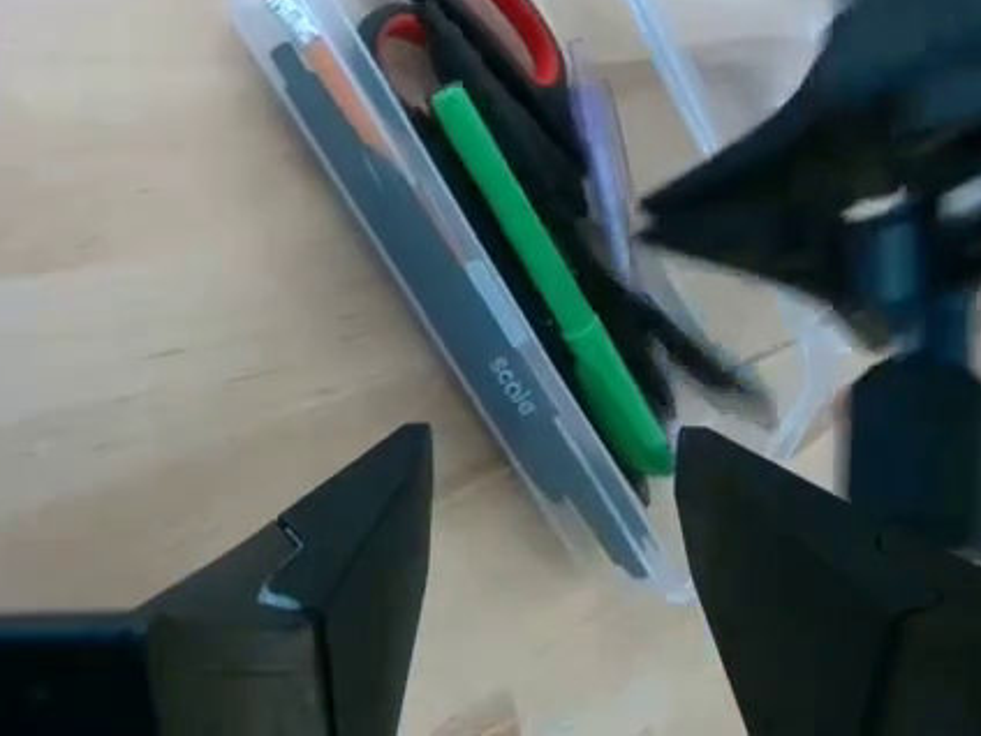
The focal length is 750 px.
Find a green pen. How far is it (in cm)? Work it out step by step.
Position in the image: (540, 283)
Edge pixels: (440, 90), (657, 475)
Size in the image = √((657 − 440)² + (475 − 90)²) = 442 px
Real size ≈ 12.2 cm
Depth = focal length × real size ÷ size in the image = 750 × 12.2 ÷ 442 = 20.7 cm
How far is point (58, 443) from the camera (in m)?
0.151
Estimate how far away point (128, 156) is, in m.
0.169
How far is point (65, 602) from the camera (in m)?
0.147
